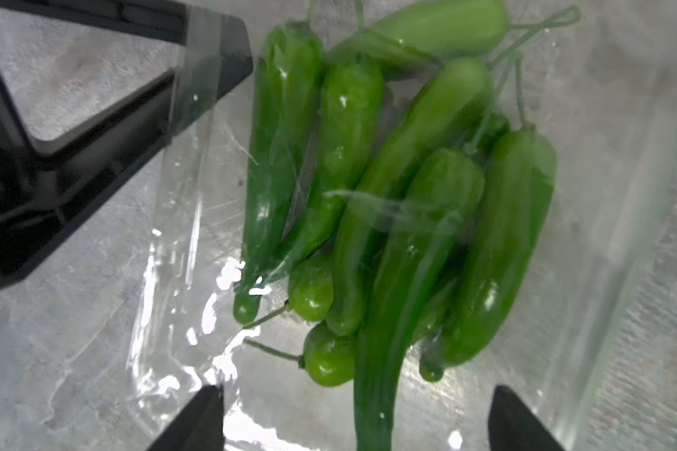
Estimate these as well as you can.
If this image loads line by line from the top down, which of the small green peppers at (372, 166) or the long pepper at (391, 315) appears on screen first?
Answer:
the small green peppers
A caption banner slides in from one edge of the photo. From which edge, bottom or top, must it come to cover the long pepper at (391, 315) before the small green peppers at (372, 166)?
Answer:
bottom
